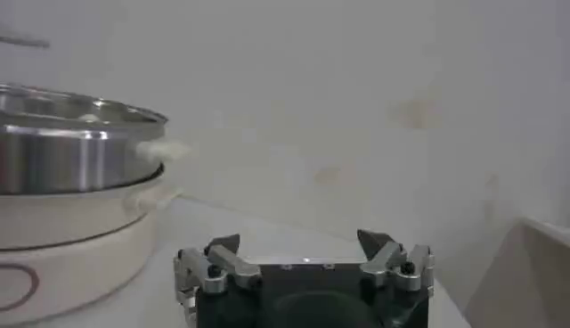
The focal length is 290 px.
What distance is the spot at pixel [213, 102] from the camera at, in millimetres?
Estimated at 684 mm.

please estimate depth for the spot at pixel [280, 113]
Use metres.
It's roughly 0.664 m from the lens.

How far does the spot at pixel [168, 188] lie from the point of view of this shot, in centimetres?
Roughly 39.5 cm.

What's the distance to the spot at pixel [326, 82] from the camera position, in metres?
Estimated at 0.636 m.

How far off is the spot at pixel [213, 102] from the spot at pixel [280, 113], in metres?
Roughly 0.164 m.

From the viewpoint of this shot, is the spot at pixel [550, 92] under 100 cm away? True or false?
True

